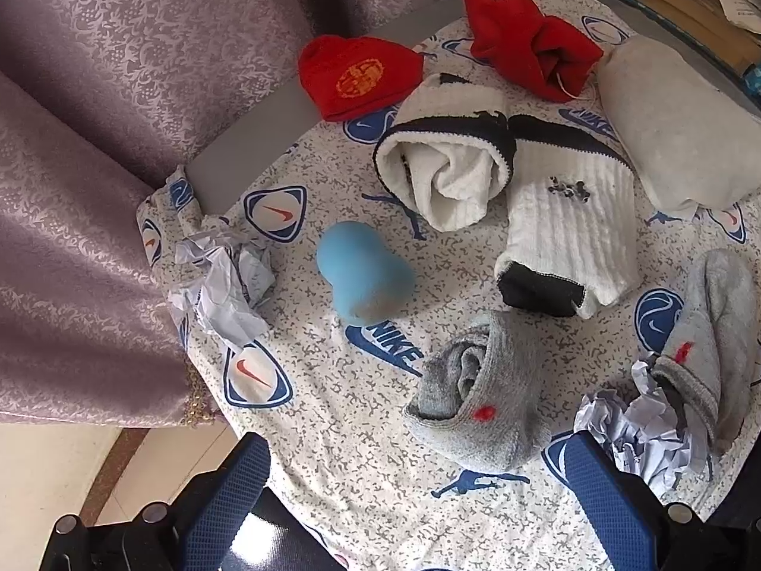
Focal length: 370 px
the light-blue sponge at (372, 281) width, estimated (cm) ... 3.5
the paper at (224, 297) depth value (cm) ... 15.8
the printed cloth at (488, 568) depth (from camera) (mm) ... 163
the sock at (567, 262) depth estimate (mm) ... 149
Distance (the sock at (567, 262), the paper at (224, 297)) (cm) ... 16.0
